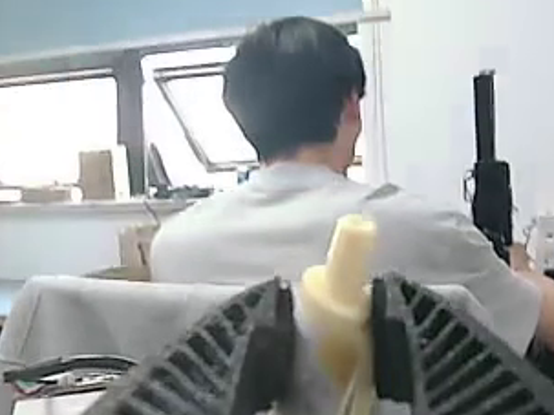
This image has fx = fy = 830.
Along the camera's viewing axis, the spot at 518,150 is 1.81m out.
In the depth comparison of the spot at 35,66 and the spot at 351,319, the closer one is the spot at 351,319.
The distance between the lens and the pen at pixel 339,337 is 0.13m.
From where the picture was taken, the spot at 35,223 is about 2.68m away.
